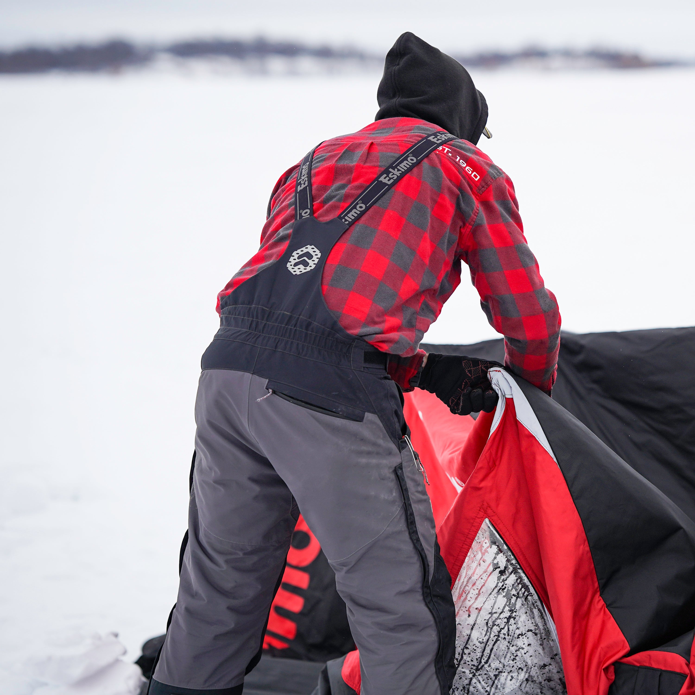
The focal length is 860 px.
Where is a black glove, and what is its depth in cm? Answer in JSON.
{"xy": [459, 382], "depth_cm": 196.1}
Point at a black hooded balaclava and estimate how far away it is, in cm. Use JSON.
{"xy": [430, 90], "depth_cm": 192.1}
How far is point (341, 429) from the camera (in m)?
1.58
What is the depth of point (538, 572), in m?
1.91
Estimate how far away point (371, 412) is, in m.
1.61
